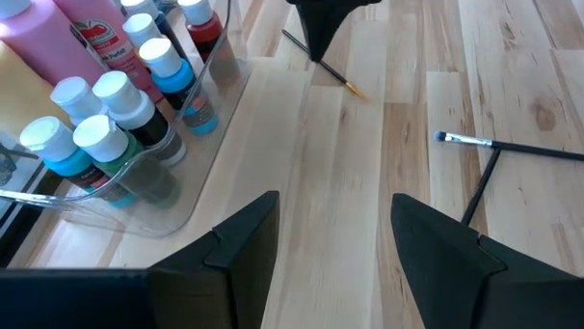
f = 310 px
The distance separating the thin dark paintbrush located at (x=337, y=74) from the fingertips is 27.0 cm.
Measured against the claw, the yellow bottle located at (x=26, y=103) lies left.
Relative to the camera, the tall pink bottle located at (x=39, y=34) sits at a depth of 22.7 cm.
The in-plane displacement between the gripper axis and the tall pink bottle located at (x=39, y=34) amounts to 20.9 cm to the left and 6.3 cm up.
